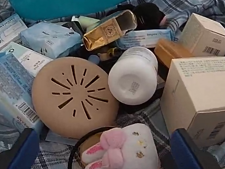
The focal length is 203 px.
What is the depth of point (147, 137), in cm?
12.7
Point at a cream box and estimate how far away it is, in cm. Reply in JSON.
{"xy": [204, 95], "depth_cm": 13.0}
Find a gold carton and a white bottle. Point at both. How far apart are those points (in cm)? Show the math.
Gold carton: at (110, 32), depth ≈ 19.9 cm
White bottle: at (133, 75), depth ≈ 15.1 cm
Gap in the image plane ≈ 4.6 cm
Depth gap = 19.9 - 15.1 = 4.8 cm
Distance = √(gap in the image plane² + depth gap²) = √(4.6² + 4.8²) = 6.6 cm
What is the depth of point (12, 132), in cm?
17.5
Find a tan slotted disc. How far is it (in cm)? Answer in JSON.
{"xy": [72, 98], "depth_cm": 17.4}
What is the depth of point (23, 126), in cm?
15.6
